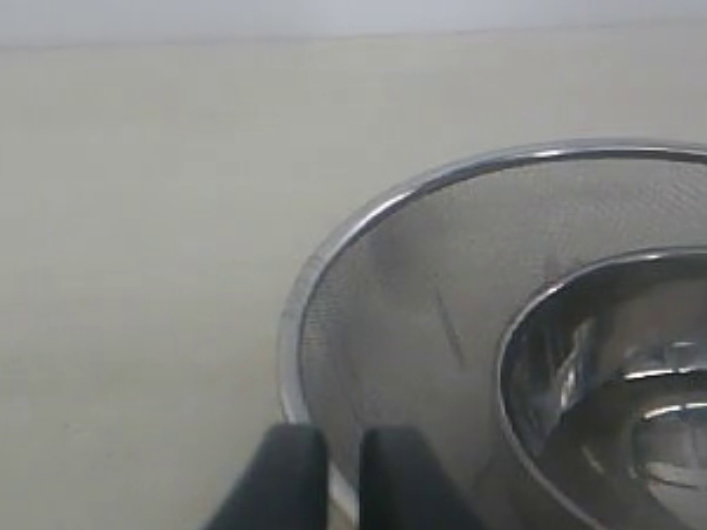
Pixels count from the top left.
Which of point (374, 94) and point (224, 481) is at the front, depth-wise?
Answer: Point (224, 481)
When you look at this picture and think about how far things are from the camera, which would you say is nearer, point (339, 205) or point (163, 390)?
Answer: Point (163, 390)
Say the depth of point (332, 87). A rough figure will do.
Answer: ~0.63 metres
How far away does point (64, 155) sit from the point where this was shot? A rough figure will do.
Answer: ~0.57 metres
